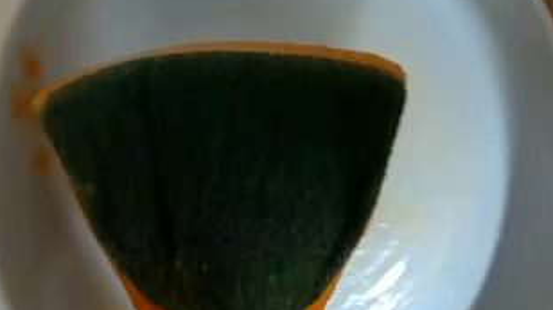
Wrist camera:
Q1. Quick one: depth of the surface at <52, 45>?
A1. 6.1 inches.

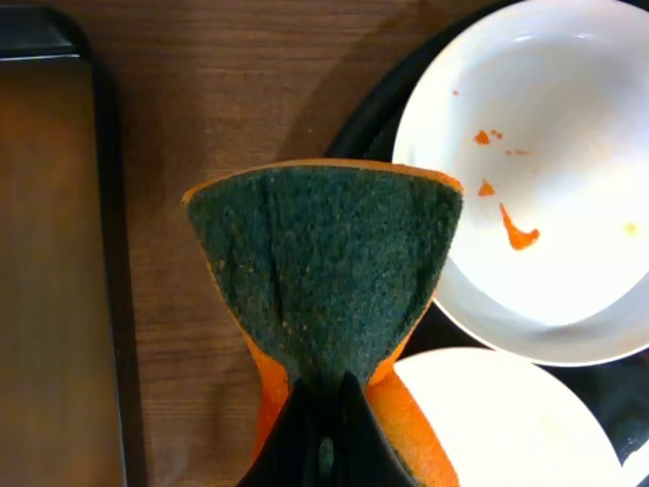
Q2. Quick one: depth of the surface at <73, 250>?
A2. 9.1 inches.

